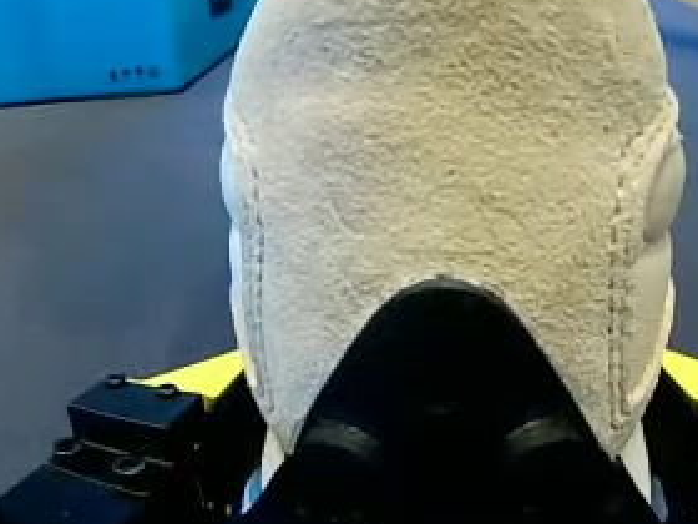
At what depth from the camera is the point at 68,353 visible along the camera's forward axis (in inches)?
6.49

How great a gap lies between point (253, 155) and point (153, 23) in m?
0.35

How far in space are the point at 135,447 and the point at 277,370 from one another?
0.03 metres

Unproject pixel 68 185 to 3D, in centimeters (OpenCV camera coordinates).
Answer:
(-16.3, -3.4, 27.2)

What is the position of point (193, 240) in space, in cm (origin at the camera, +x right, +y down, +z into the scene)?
(-6.6, -0.7, 21.8)

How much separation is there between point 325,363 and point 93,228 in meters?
0.19

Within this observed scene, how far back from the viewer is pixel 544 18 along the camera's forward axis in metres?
0.06

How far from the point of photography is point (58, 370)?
0.16 meters

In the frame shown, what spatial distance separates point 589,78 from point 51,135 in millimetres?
387

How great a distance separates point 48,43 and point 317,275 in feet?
1.45

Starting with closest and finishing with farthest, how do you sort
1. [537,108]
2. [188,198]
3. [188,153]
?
[537,108]
[188,198]
[188,153]

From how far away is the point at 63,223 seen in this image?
237mm

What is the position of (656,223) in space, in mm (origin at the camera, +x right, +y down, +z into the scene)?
(48, -5, 73)

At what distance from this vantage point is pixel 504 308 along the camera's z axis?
71mm

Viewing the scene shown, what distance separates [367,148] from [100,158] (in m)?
0.28

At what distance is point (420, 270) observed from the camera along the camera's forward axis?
75 millimetres

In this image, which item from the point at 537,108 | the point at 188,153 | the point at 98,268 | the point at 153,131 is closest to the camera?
the point at 537,108

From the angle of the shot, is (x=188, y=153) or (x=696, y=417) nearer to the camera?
(x=696, y=417)

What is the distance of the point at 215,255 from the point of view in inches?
8.17

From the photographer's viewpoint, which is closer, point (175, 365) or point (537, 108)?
point (537, 108)

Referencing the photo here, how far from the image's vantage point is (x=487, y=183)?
0.232 feet

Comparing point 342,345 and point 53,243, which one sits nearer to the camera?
point 342,345

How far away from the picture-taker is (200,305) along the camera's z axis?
182 millimetres
